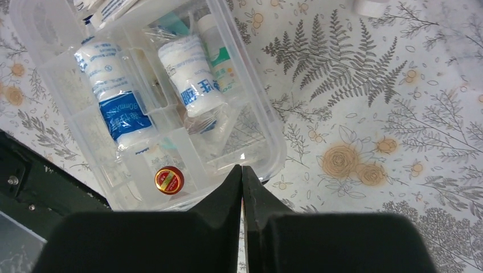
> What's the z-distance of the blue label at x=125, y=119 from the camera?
19 cm
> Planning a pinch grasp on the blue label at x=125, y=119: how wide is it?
3 cm
